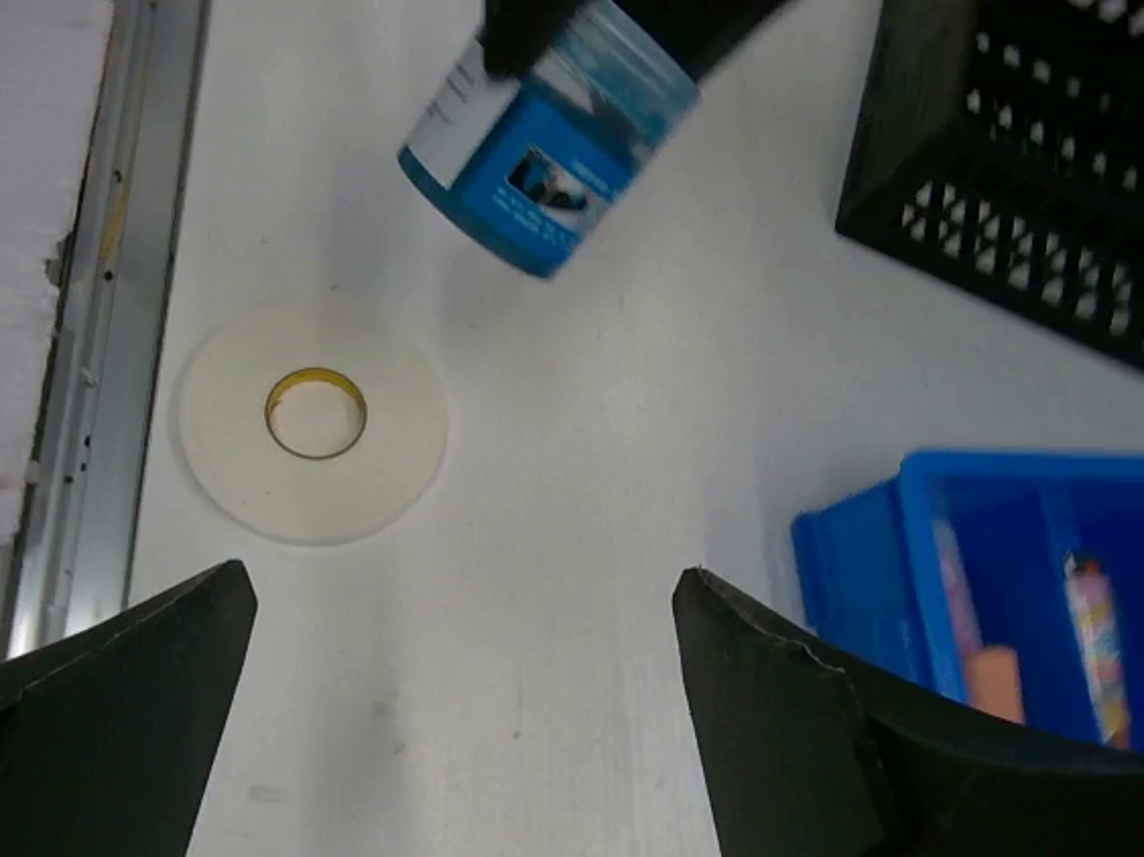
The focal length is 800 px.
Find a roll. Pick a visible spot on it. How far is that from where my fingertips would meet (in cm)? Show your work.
Where the fingertips would meet: at (460, 588), depth ≈ 14.9 cm
Roll: at (334, 492), depth ≈ 33.0 cm
Ahead = object depth - fingertip depth = 33.0 - 14.9 = 18.1 cm
Right of the fingertips ≈ -6.0 cm
Down from the fingertips ≈ -1.9 cm
Straight-line distance = √(ahead² + right² + down²) = √(18.1² + (-6.0)² + (-1.9)²) = 19.2 cm
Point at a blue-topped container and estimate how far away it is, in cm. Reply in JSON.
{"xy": [1025, 512], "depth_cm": 34.7}
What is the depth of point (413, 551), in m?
0.336
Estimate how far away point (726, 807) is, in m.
0.119
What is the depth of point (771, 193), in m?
0.441
